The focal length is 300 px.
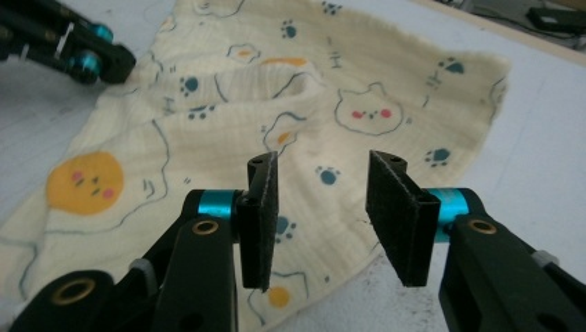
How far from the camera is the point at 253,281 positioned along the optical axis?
7.3 centimetres

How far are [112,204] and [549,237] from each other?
24.6cm

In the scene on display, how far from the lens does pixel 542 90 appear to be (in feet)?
0.822

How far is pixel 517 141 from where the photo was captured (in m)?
0.213

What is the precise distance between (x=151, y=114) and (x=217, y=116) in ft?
0.184

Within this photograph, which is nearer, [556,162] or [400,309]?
[400,309]

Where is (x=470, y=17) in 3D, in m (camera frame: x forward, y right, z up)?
(0.332, 0.198, 0.165)

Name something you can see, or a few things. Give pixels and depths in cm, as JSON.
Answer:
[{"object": "cloth", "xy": [277, 89], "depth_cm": 20.7}]

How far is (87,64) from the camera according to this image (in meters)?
0.193

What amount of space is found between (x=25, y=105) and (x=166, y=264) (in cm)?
22.8

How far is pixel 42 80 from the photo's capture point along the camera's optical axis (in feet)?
0.751

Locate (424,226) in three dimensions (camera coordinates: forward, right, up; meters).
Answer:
(0.072, 0.032, -0.015)

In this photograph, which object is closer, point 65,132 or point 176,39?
point 65,132

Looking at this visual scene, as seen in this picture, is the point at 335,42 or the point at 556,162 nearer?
the point at 556,162

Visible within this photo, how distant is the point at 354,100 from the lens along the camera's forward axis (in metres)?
0.226

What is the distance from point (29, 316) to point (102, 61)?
206 mm

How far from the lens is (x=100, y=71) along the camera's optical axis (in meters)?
0.207

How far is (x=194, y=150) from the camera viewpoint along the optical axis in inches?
7.11
